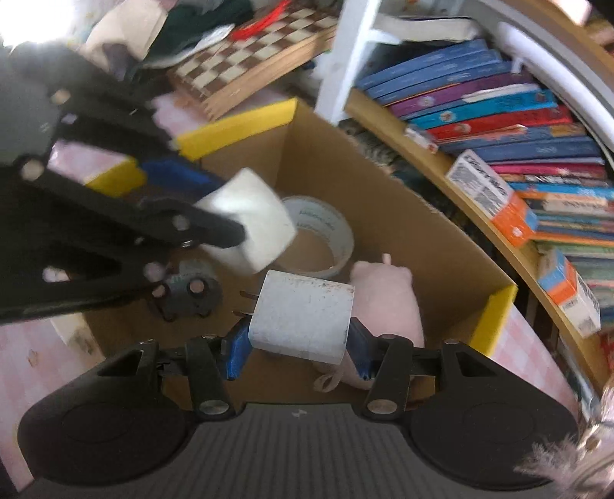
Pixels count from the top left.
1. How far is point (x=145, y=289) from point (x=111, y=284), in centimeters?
About 1.4cm.
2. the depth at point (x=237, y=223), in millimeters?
About 136mm.
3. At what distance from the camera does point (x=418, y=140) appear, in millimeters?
About 369mm.
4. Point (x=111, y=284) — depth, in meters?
About 0.068m.
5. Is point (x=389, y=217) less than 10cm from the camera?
No.
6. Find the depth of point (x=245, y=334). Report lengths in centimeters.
About 12.7cm.
